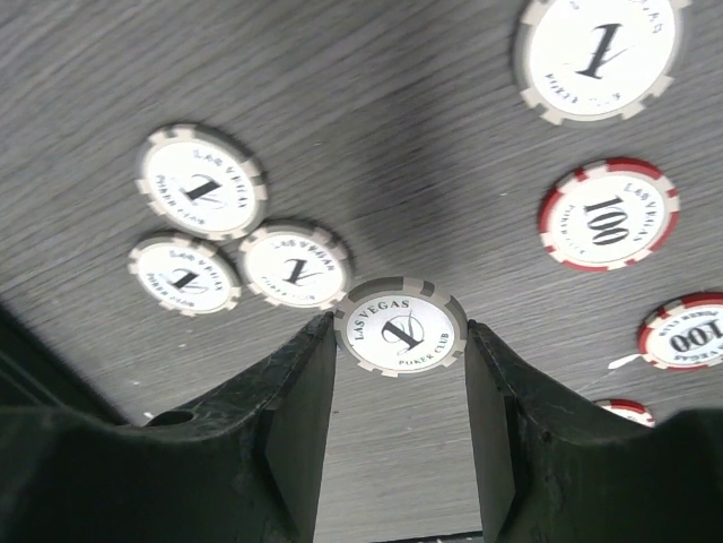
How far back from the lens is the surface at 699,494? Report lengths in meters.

approx. 0.033 meters

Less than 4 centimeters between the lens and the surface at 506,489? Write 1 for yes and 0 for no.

0

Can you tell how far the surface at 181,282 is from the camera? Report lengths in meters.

approx. 0.185 meters

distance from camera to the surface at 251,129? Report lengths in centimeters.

approx. 14.1 centimeters

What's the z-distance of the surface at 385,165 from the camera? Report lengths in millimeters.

approx. 142 millimeters

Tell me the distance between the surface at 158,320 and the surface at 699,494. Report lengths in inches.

approx. 8.0 inches

